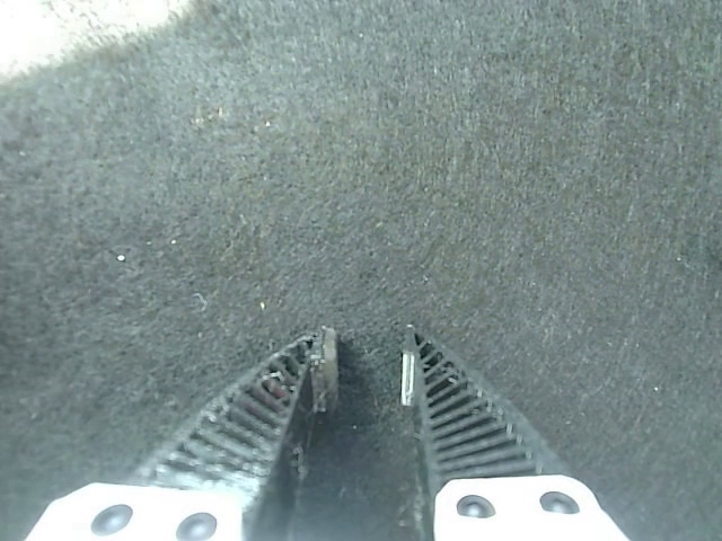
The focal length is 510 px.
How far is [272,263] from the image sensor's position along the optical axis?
136mm

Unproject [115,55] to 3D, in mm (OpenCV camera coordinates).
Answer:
(-59, -51, 127)

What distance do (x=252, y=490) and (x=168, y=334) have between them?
6.4 cm

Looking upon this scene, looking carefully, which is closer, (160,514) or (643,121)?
(160,514)

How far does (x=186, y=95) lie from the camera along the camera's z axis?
0.133 metres

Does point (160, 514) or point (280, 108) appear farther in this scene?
point (280, 108)

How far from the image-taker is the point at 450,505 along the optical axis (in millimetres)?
77

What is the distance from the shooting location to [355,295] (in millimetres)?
137

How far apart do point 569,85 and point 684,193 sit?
4.5cm

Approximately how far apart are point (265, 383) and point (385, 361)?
0.040 m

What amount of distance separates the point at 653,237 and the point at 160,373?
14.1cm

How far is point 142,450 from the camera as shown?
0.442 feet

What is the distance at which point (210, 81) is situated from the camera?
134 millimetres

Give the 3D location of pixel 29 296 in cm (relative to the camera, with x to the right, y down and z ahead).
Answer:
(-8.3, 0.8, 13.1)

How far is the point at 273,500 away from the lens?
0.291ft

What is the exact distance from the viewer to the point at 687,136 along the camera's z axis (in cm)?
14.6

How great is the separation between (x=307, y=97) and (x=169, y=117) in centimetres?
3.6

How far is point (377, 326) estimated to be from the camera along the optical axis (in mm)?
137

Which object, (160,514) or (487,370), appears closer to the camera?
(160,514)

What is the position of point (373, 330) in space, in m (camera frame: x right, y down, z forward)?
(0.005, 0.018, 0.137)

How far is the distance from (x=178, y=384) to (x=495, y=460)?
0.277 ft
